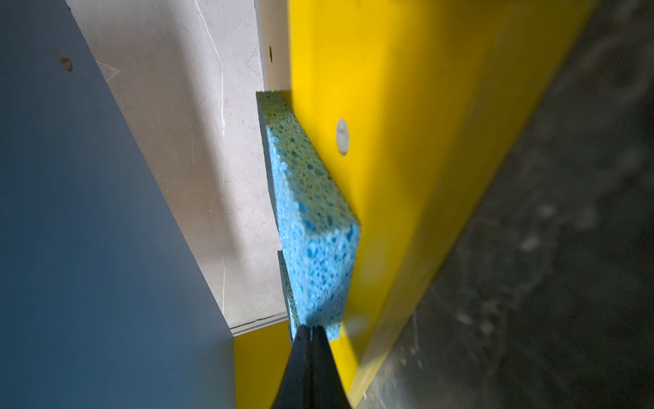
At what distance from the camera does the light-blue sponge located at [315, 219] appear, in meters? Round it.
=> 0.07 m
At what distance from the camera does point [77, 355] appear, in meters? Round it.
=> 0.11 m
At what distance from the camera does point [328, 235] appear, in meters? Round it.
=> 0.06 m
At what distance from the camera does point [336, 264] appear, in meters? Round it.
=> 0.07 m
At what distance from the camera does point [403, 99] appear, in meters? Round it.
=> 0.04 m
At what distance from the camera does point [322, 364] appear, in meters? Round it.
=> 0.07 m
